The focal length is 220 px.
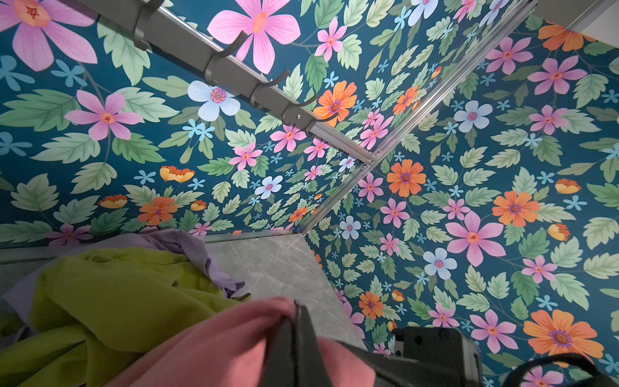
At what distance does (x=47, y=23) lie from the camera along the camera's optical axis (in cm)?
20.8

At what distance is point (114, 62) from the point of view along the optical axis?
25.4 cm

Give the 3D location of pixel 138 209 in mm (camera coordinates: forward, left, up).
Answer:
(424, 314, -24)

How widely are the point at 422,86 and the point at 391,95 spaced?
13.5 cm

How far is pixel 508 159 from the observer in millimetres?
578

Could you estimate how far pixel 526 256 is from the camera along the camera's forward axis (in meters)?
0.549

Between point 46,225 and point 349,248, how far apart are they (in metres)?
0.798

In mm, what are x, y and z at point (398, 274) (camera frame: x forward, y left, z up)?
(733, -340, -250)

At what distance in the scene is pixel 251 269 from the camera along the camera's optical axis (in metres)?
0.615

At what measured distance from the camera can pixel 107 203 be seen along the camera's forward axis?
1.250 ft

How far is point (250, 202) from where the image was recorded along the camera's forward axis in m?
0.611

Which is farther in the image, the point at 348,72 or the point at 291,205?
the point at 291,205

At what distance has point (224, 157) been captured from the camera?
1.473ft

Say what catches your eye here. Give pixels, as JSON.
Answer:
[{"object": "cloth", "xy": [218, 345]}]

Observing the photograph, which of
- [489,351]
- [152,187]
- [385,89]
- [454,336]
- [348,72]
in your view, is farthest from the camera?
[489,351]

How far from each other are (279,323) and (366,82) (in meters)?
0.525

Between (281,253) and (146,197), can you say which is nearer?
(146,197)

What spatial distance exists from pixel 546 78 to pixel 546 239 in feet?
1.236
